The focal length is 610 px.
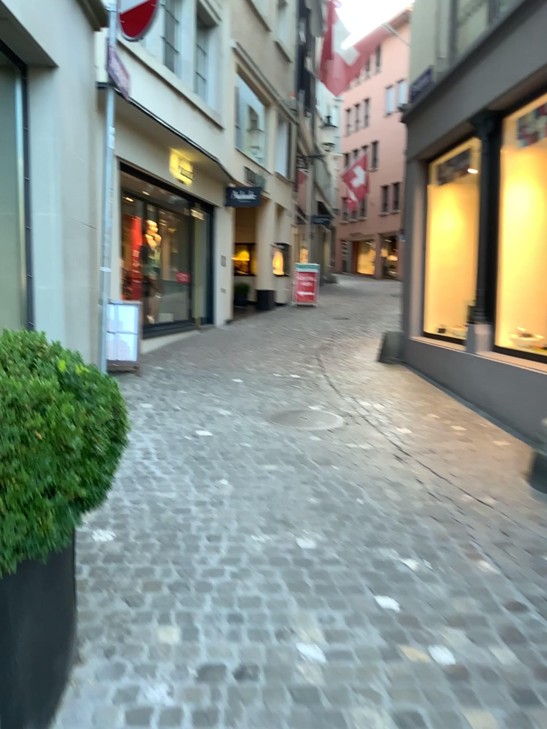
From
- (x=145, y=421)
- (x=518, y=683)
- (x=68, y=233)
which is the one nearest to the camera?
(x=518, y=683)

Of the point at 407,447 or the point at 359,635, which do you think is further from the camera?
the point at 407,447

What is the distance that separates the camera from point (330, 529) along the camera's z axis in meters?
3.14

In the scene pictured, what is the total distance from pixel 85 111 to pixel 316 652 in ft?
11.4

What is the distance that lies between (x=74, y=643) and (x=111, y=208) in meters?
3.22

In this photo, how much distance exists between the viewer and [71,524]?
1461 mm

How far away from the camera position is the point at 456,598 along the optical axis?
8.32ft

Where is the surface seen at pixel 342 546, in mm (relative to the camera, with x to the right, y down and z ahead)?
(340, 930, 2957)

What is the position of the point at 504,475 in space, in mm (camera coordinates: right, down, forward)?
(1562, 803, 4078)

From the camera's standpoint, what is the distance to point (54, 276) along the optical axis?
12.7 ft

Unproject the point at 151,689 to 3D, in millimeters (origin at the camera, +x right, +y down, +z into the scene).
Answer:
(-383, 1050, 1909)

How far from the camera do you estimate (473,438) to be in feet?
16.2

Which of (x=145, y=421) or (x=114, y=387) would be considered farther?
(x=145, y=421)

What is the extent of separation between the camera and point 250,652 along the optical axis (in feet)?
6.93

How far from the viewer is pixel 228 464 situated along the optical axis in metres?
4.10

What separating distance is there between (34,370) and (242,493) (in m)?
2.23

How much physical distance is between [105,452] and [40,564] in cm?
34

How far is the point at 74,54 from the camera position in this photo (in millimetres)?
3771

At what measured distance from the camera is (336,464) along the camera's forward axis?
4215 mm

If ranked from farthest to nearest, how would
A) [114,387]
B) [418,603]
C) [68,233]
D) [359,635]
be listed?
1. [68,233]
2. [418,603]
3. [359,635]
4. [114,387]

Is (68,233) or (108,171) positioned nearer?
(68,233)

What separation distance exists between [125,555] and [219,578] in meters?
0.48

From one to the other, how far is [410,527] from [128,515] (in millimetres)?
1499
